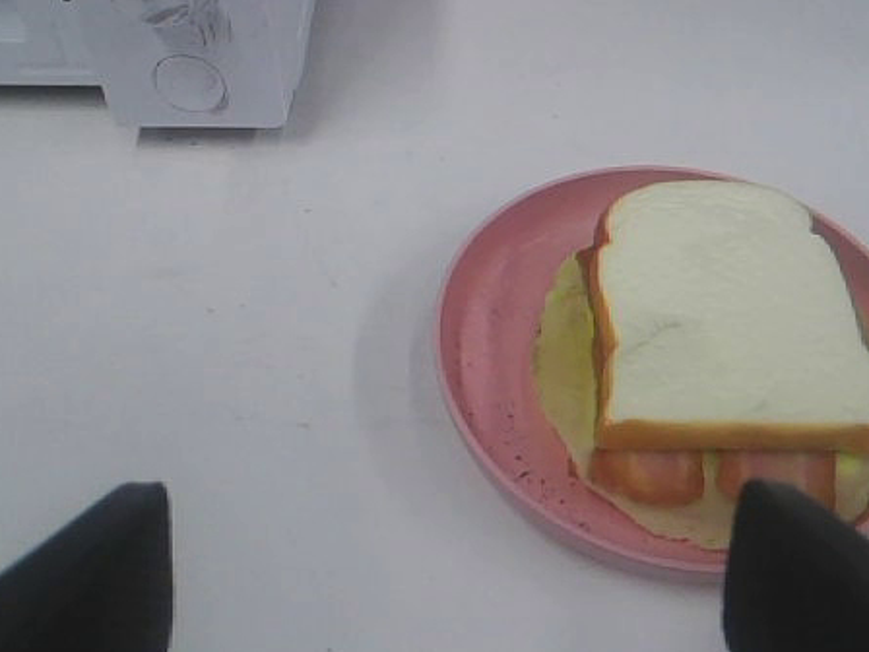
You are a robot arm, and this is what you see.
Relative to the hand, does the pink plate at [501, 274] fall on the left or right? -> From what I can see, right.
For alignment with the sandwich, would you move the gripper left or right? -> Right, that's it.
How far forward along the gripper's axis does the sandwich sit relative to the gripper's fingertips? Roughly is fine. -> Something like 240 mm.
